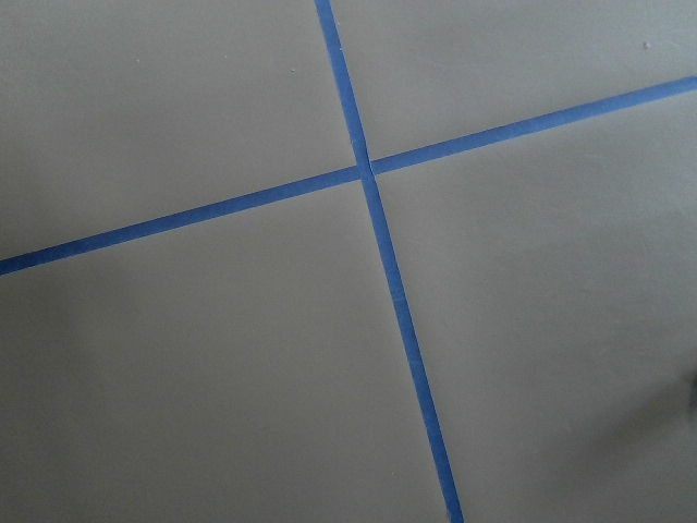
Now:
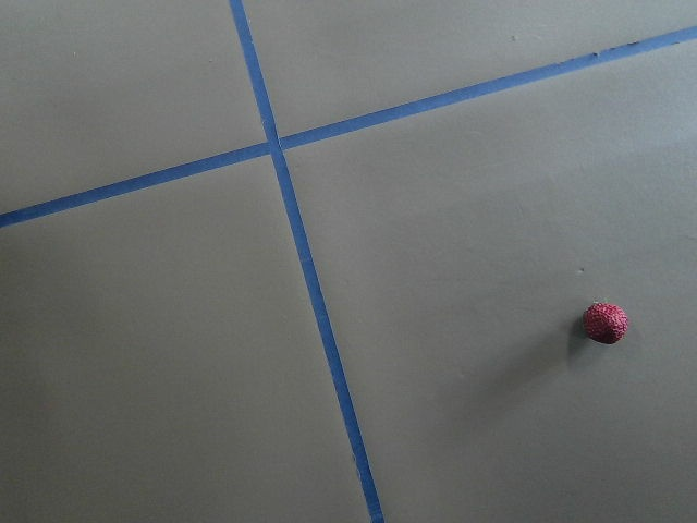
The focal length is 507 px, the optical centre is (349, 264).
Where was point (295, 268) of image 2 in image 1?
[387, 308]
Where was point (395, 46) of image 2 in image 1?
[507, 53]
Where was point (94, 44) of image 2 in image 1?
[160, 49]
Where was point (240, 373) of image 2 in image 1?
[325, 421]
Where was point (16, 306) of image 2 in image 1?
[81, 345]
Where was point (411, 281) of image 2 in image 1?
[516, 325]
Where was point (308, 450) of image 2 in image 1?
[398, 505]
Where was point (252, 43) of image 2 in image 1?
[340, 49]
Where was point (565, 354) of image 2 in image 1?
[686, 408]
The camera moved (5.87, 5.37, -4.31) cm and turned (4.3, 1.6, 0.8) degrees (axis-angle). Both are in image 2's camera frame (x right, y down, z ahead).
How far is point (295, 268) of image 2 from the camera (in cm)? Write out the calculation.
In image 1: (387, 308)
Lens distortion: small
Corrected for the turn = (387, 308) rotated by (-4.3, -1.6, -0.8) degrees = (374, 346)
Shift in x = 374 - 295 = 79 px
Pixels from centre = 374 - 349 = 25 px
Depth = (focal length × move right - pixels from centre × move ahead) / shift = (507 × 5.87 - 25 × (-4.31)) / 79 = (2976.09 - (-107.75)) / 79 = 3083.84 / 79 = 39.0 cm
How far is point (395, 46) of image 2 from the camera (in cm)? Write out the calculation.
In image 1: (507, 53)
Lens distortion: small
Corrected for the turn = (507, 53) rotated by (-4.3, -1.6, -0.8) degrees = (485, 96)
Shift in x = 485 - 395 = 90 px
Pixels from centre = 485 - 349 = 136 px
Depth = (focal length × move right - pixels from centre × move ahead) / shift = (507 × 5.87 - 136 × (-4.31)) / 90 = (2976.09 - (-586.16)) / 90 = 3562.25 / 90 = 39.6 cm
